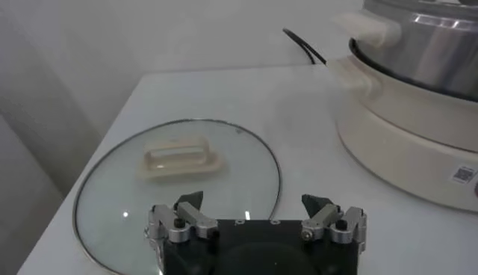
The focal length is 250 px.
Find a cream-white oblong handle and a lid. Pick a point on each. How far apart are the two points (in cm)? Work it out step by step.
Cream-white oblong handle: pixel (372, 28), depth ~ 25.3 cm
Lid: pixel (210, 157), depth ~ 34.1 cm
Offset in the image plane ~ 22.7 cm
Depth offset = 34.1 - 25.3 = 8.8 cm
Straight-line distance = sqrt(offset in the image plane**2 + depth offset**2) = sqrt(22.7**2 + 8.8**2) = 24.3 cm
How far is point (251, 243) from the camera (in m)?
0.141
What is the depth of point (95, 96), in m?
0.673
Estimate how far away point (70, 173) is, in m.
0.847
